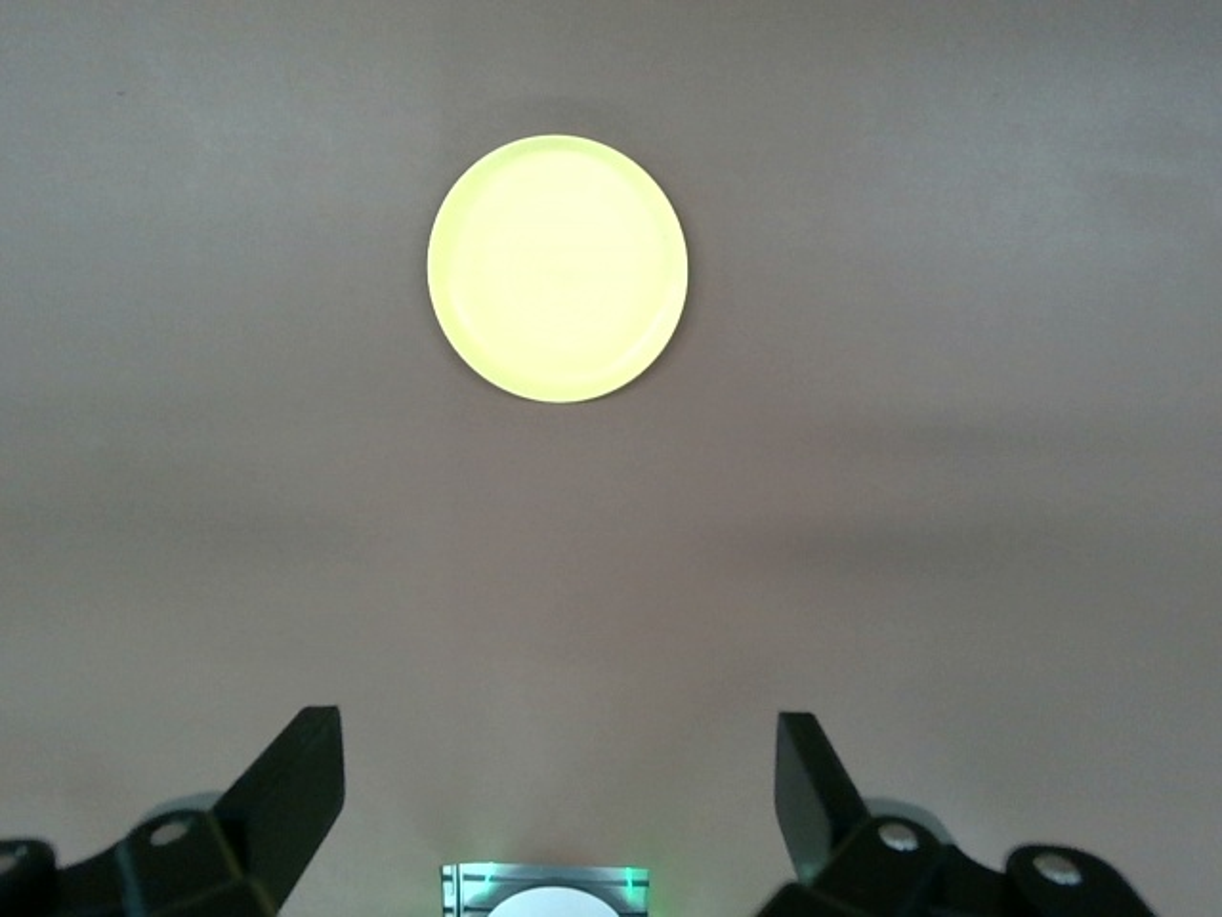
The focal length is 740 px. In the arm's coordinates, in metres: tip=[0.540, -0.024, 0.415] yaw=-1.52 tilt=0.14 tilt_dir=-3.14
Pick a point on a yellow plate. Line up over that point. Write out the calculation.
Yellow plate: pixel (556, 268)
Where the gripper would land: (599, 403)
Error right in the image ≈ -0.030 m
Error up in the image ≈ 0.101 m
Image right, in the arm's axes = (cos(yaw), sin(yaw)) = (cos(-1.52), sin(-1.52)) = (0.051, -0.999)
Image up, in the arm's axes = (-sin(yaw), cos(yaw)) = (0.999, 0.051)
Move = error right × image right + error up × image up = -0.030 × (0.051, -0.999) + 0.101 × (0.999, 0.051) = (0.099, 0.035) m
Target = tip + move = (0.540, -0.024) + (0.099, 0.035) = (0.639, 0.011) m
Length of the move = √(0.099² + 0.035²) = 0.105 m
Lined up already (within 0.02 m)? 0.105 ≥ 0.02, so no
